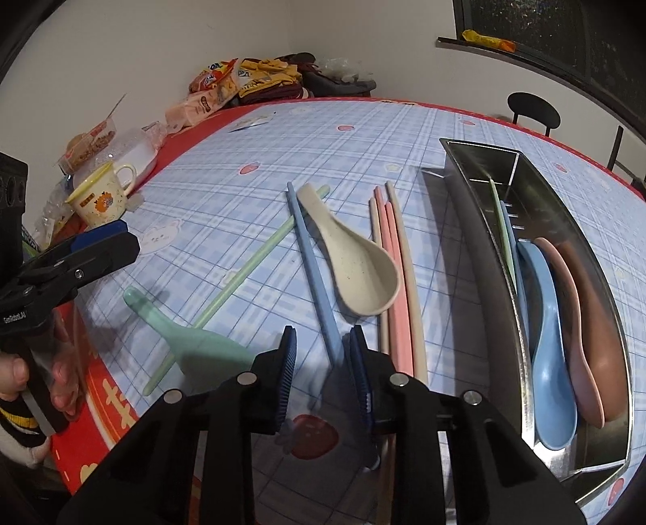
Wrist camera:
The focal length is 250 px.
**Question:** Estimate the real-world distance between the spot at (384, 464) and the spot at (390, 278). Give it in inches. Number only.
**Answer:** 3.8

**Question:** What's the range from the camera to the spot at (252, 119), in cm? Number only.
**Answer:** 43.3

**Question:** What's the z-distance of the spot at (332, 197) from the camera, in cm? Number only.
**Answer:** 21.6

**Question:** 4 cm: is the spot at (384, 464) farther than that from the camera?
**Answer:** yes

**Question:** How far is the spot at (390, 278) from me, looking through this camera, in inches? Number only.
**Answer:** 5.2

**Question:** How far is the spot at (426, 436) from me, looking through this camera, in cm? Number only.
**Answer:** 5.3

